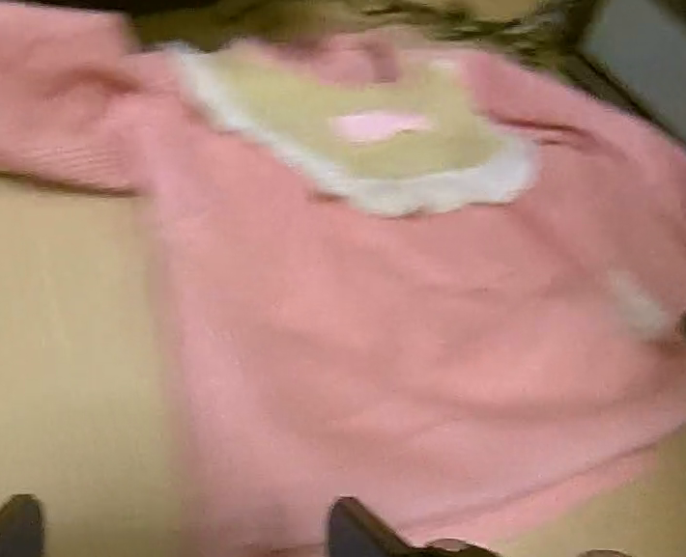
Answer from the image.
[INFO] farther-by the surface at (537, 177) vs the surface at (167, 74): 0.080m
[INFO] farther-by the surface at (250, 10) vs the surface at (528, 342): 0.213m
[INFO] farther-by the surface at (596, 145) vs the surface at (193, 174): 0.161m
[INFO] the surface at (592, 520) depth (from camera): 0.290m
